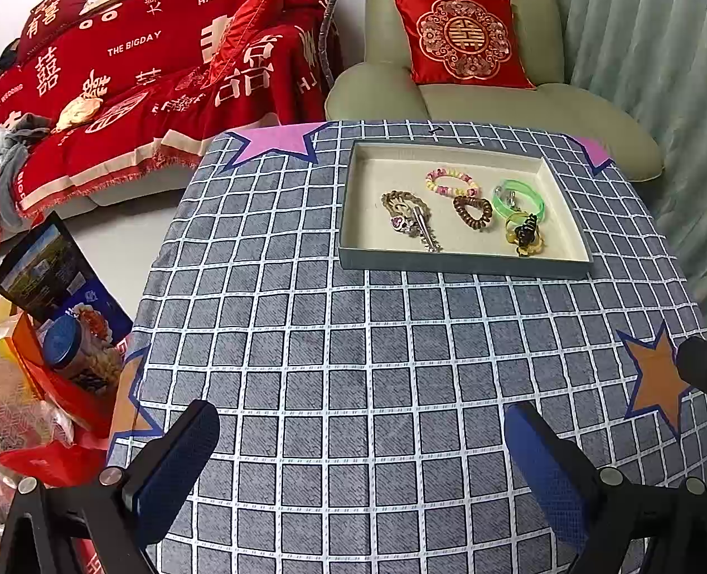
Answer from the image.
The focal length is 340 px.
The distance between the lens and pixel column 291, row 240 is 40.1 cm.
Checking pixel column 136, row 96 against pixel column 407, row 397, the farther from the camera turns out to be pixel column 136, row 96.
From where the picture was taken, pixel column 320, row 341 is about 32.6 cm away.
The z-distance from the camera to pixel column 258, row 524 is 23.0 cm.
